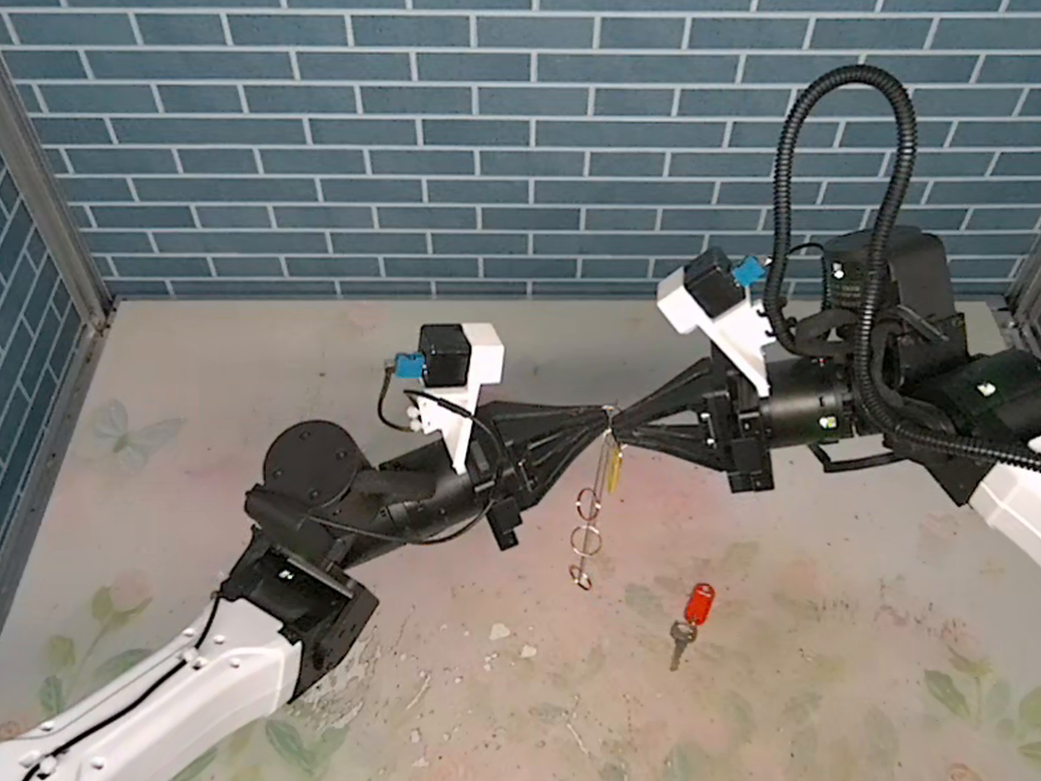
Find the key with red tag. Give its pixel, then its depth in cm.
(697, 608), 96.9 cm
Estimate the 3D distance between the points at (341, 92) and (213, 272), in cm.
33.4
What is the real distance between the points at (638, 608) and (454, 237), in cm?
50.2
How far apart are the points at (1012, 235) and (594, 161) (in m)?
0.531
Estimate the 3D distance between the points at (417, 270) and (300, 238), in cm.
14.8
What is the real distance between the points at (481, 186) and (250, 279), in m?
0.341
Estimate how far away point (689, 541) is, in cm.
101.5
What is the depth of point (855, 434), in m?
0.632
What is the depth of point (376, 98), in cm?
105.0
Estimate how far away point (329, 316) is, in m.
1.233
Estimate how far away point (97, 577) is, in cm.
98.6
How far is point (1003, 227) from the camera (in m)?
1.190
